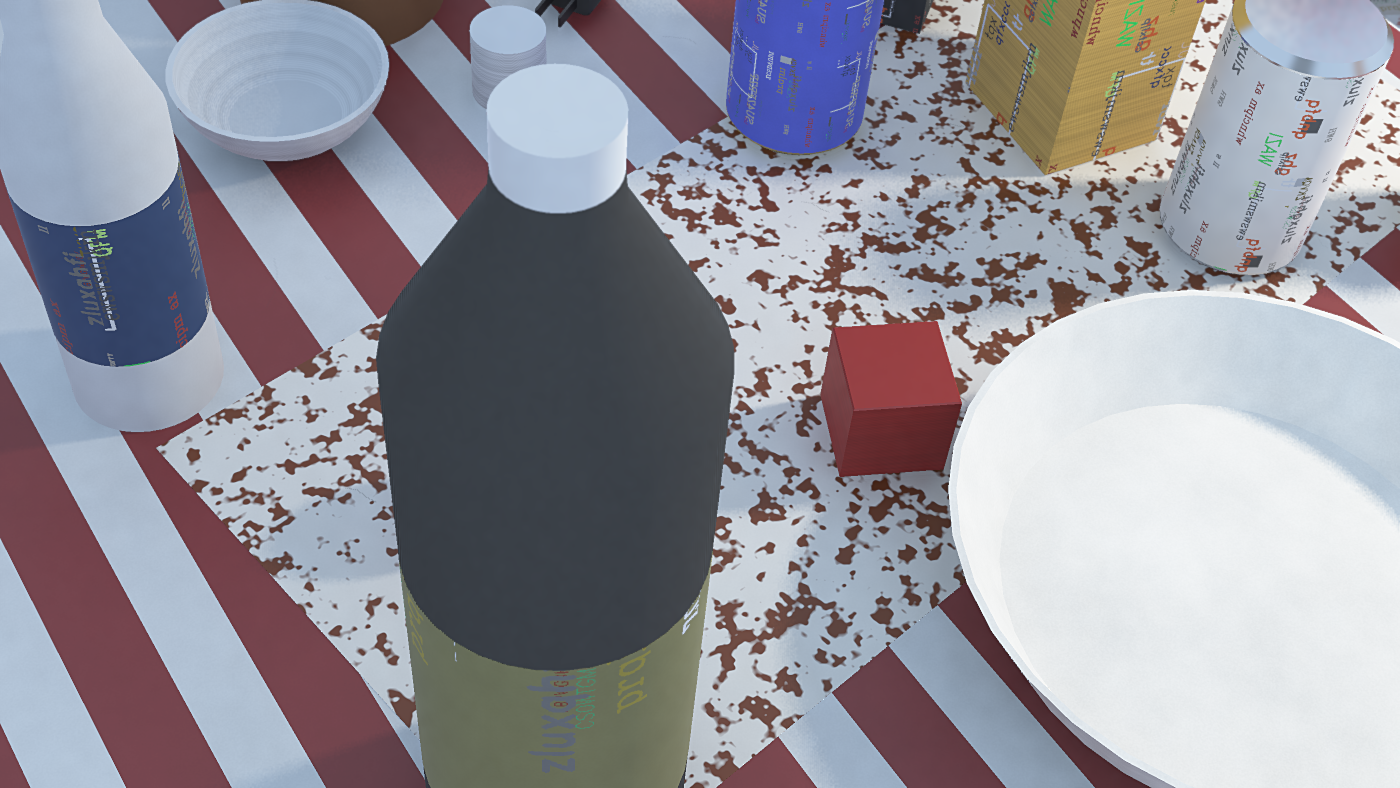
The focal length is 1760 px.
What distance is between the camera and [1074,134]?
81.7 centimetres

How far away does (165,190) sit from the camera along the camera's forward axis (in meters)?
0.63

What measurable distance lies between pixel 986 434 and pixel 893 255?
134 millimetres

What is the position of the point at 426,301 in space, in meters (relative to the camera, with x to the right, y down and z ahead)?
(-0.063, -0.021, 0.409)

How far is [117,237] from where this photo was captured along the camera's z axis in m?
0.62

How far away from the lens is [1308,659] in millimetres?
663

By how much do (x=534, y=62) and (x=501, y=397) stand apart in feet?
1.47

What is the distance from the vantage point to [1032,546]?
688 mm

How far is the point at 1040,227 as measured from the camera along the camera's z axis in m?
0.81

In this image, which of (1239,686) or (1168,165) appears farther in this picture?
(1168,165)

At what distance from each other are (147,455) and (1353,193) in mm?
559

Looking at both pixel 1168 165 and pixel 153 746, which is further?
pixel 1168 165

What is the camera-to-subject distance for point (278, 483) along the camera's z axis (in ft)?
2.26

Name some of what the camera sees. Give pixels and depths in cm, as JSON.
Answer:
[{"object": "can", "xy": [1272, 129], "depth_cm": 72.9}, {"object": "bowl", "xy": [278, 77], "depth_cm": 83.4}]

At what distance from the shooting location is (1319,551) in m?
0.70

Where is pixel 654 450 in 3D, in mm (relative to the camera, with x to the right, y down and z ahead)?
(-11, 13, 411)

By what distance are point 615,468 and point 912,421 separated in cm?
29.7

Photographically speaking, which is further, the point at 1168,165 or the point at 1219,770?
the point at 1168,165
